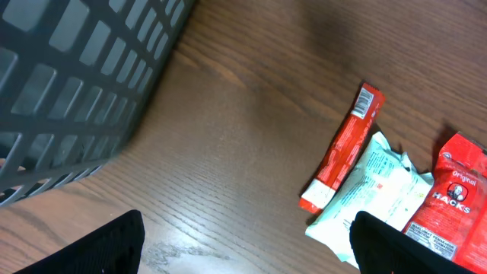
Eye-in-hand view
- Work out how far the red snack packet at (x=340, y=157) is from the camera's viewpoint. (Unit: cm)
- About 26.8 centimeters
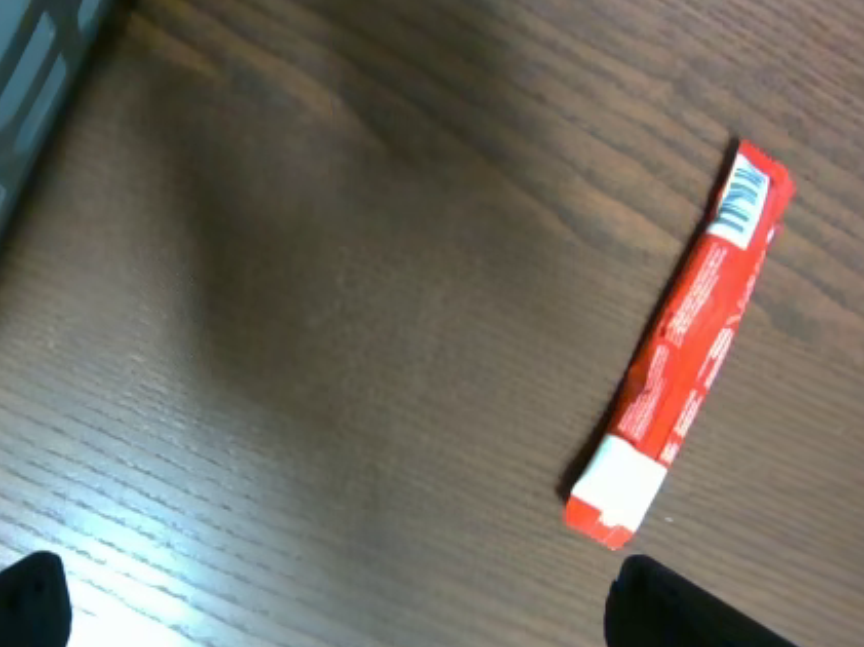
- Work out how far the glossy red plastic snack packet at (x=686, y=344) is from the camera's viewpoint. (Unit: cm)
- About 23.7 centimeters
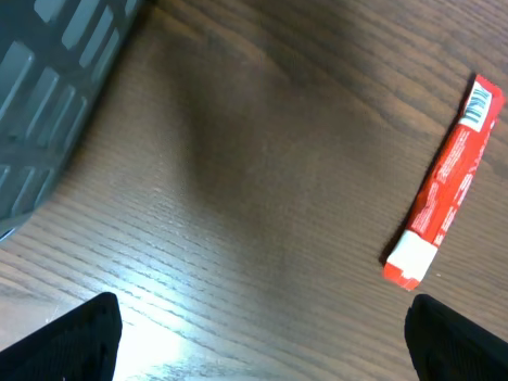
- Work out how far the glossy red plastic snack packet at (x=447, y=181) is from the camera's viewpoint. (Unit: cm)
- About 23.6 centimeters
